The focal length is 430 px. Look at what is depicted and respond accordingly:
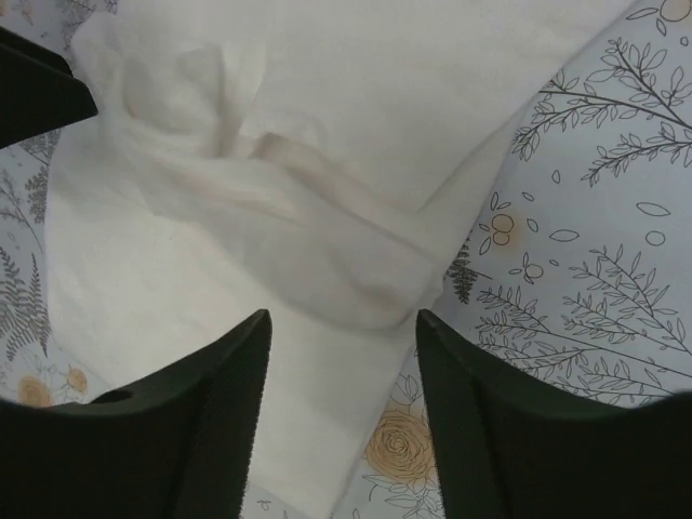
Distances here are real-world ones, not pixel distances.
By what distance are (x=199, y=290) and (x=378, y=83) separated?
13.6 cm

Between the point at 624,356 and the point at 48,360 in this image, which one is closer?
the point at 624,356

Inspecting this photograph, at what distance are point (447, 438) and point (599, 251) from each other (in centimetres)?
11.2

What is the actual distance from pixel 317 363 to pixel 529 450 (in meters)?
0.17

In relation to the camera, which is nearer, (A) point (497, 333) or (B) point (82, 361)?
(A) point (497, 333)

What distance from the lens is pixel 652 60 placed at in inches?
5.98

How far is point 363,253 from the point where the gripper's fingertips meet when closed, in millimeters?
63

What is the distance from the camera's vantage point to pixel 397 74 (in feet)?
0.61

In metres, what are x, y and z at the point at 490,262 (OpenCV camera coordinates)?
(0.063, -0.001, 0.186)

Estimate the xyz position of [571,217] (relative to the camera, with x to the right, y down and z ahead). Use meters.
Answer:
(0.091, -0.019, 0.171)

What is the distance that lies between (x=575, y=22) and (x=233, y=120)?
15.7cm

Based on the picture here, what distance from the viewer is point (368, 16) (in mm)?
184

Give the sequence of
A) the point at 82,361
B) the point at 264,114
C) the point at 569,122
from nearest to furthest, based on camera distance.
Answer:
the point at 569,122, the point at 264,114, the point at 82,361

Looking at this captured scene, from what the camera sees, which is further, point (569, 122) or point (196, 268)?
point (196, 268)

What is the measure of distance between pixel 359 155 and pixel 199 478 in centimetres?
15.3

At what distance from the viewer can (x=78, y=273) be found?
234 millimetres

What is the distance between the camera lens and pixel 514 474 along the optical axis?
0.206 feet

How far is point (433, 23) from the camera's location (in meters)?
0.18

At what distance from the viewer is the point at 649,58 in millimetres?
152

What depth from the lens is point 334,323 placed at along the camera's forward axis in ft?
0.71

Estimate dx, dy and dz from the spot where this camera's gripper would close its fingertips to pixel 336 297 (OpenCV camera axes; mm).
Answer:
(-3, -2, 66)

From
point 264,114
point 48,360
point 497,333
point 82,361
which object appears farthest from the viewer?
point 48,360

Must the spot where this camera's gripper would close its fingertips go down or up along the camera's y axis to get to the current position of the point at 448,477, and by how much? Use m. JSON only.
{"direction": "down", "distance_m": 0.033}

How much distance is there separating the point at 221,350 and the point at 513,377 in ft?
0.22

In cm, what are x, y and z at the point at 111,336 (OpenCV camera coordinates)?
(-13.4, 4.1, 24.0)

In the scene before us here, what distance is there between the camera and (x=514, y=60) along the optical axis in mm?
168

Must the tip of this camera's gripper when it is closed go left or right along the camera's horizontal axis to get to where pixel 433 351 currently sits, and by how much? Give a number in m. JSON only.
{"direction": "right", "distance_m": 0.026}
